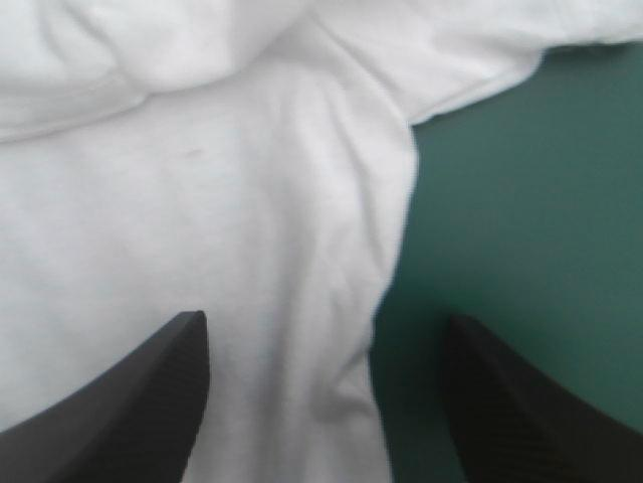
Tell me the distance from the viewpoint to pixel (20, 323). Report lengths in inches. 5.0
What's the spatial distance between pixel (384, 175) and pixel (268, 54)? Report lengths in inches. 1.6
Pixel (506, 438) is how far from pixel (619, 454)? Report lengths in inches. 0.8
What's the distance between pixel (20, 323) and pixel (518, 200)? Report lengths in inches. 5.0
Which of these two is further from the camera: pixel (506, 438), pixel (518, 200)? pixel (518, 200)
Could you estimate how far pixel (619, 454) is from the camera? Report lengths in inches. 2.6
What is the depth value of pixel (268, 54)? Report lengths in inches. 4.6
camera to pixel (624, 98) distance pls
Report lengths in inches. 4.4
